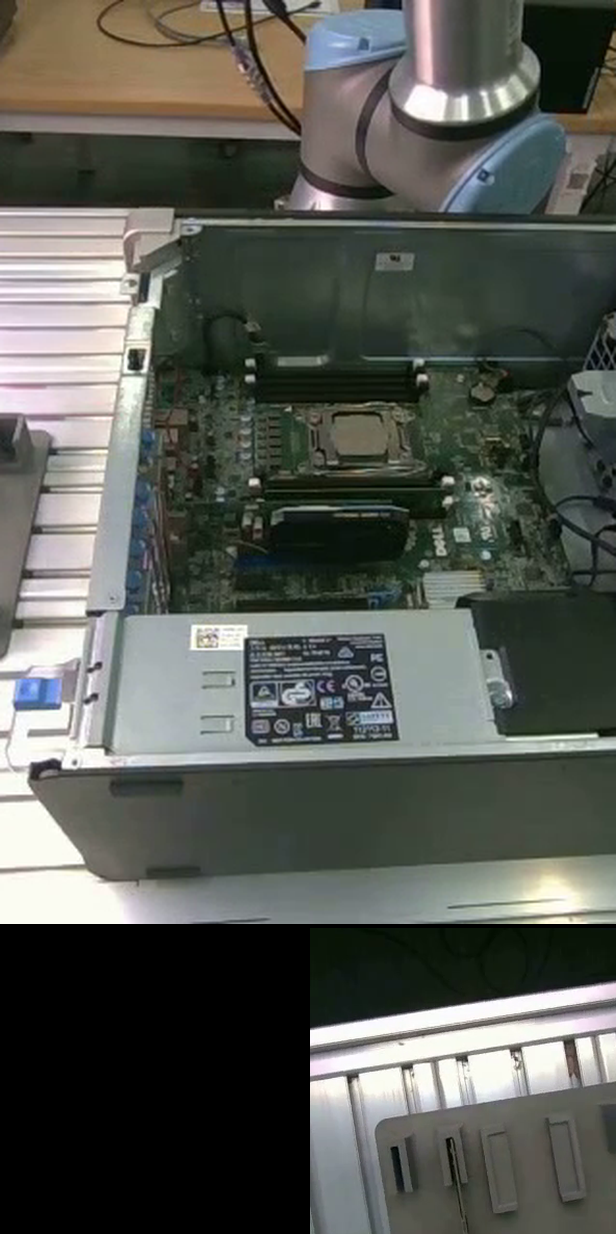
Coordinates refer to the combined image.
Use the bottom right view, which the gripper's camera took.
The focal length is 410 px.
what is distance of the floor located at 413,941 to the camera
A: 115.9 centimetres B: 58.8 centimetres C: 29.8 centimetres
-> A: 115.9 centimetres
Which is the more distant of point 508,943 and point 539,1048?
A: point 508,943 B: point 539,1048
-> A: point 508,943
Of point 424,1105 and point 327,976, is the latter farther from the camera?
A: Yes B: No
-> A: Yes
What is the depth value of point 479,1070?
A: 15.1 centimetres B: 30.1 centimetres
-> B: 30.1 centimetres
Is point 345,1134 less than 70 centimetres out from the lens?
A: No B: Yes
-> B: Yes
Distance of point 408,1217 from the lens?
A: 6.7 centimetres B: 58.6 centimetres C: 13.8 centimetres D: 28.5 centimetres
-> D: 28.5 centimetres
